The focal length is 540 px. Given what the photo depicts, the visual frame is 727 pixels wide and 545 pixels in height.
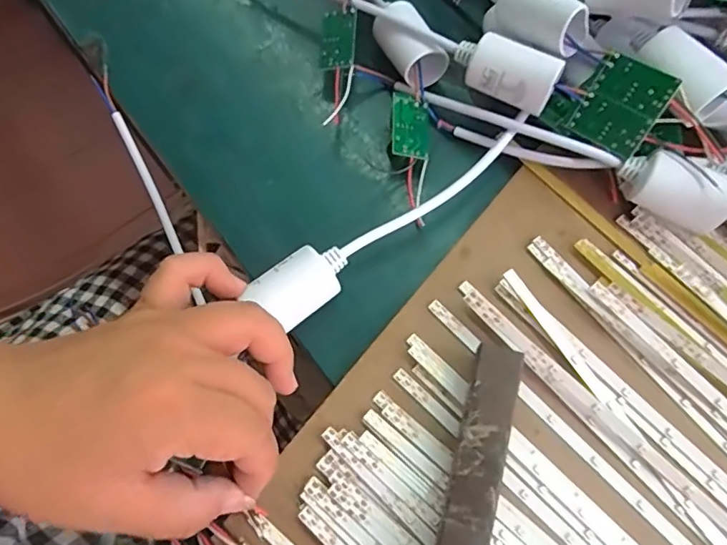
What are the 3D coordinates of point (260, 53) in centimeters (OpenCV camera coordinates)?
(-6.3, -13.3, 32.9)

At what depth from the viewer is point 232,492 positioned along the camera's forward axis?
0.712ft

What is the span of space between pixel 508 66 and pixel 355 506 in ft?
0.721

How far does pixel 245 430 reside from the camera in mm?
204

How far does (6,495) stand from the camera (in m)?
0.183

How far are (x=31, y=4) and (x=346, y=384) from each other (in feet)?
5.293

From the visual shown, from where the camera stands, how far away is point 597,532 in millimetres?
236

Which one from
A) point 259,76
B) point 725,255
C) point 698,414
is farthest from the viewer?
point 259,76

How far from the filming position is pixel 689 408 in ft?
0.833

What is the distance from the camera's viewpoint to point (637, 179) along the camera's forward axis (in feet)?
0.876

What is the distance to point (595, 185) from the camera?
0.960ft

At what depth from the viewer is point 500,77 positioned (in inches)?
10.70

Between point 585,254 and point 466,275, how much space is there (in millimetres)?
62

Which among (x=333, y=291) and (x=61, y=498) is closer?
(x=61, y=498)

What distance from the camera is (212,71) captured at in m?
0.330

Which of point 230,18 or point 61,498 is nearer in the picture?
point 61,498

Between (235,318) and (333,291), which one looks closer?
(235,318)

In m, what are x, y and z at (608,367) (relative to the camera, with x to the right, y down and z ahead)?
(0.117, 0.045, 0.258)

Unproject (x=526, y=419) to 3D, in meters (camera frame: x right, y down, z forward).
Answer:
(0.077, 0.069, 0.255)

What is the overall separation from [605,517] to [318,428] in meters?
0.133

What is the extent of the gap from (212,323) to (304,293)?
0.170 feet

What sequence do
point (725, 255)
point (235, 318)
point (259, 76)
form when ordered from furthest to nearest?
point (259, 76) → point (725, 255) → point (235, 318)

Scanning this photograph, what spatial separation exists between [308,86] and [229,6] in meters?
0.084
